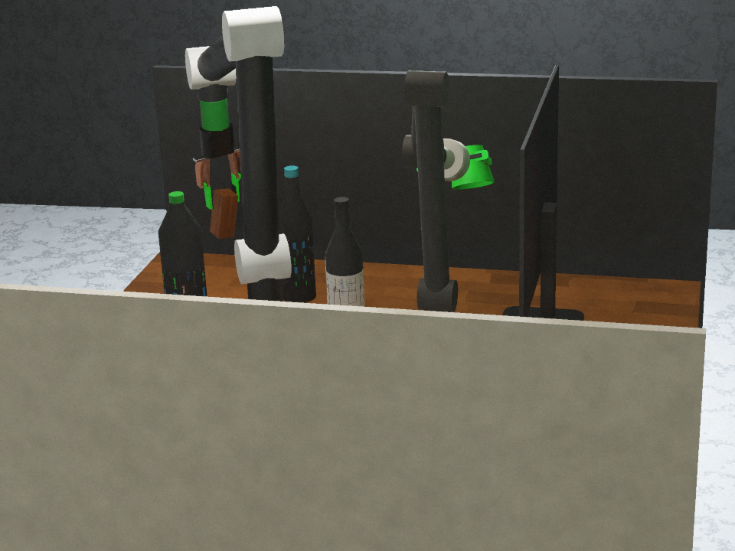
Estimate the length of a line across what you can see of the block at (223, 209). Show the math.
Real size ≈ 11.7 cm
Edge pixels: (221, 238), (226, 189)
Apparent size = √((226 − 221)² + (238 − 189)²) = 49 px
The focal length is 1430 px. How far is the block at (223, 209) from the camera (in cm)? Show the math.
Depth = focal length × real size / apparent size = 1430 × 11.7 / 49 = 341.4 cm
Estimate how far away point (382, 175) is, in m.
3.338
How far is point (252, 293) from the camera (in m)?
2.888
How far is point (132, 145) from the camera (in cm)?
628.9
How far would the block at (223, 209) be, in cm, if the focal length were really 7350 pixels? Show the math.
Depth = focal length × real size / apparent size = 7350 × 11.7 / 49 = 1755.0 cm
